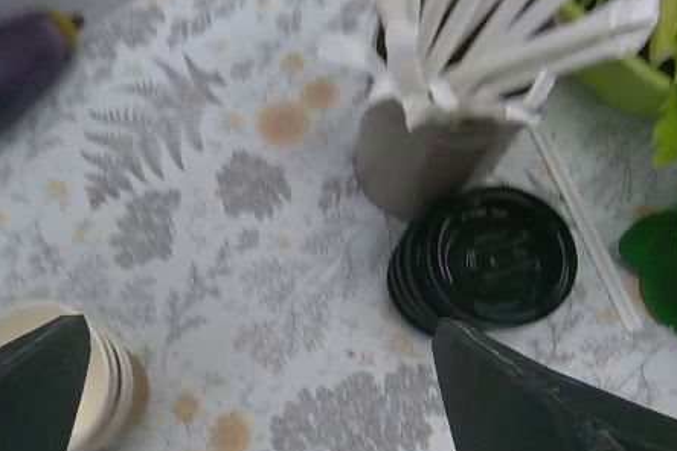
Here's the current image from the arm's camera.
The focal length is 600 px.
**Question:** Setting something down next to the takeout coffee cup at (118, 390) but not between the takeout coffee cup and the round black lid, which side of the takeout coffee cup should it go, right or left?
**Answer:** left

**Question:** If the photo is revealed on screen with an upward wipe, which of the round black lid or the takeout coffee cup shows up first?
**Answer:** the takeout coffee cup

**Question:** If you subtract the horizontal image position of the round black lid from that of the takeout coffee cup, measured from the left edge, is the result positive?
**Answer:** no

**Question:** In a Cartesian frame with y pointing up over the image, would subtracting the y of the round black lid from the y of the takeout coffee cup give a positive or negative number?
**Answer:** negative

